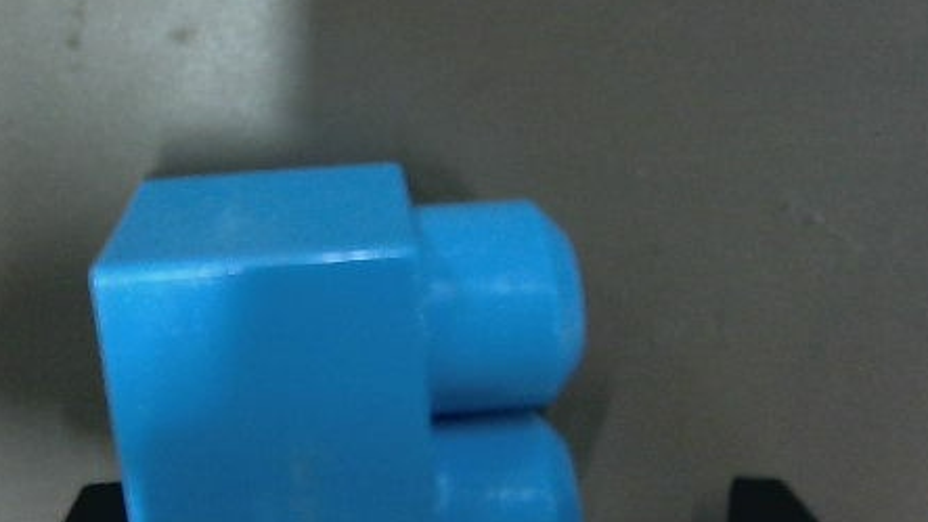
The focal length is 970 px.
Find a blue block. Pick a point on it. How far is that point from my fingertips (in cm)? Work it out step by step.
Where the fingertips would meet: pixel (437, 493), depth ~ 16.0 cm
Blue block: pixel (306, 328), depth ~ 10.8 cm
Ahead = object depth - fingertip depth = 10.8 - 16.0 = -5.2 cm
Right of the fingertips ~ -1.9 cm
Down from the fingertips ~ -3.7 cm
Distance = sqrt(ahead**2 + right**2 + down**2) = sqrt((-5.2)**2 + (-1.9)**2 + (-3.7)**2) = 6.7 cm
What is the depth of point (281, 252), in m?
0.11
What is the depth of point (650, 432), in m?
0.15
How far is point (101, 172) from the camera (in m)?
0.14
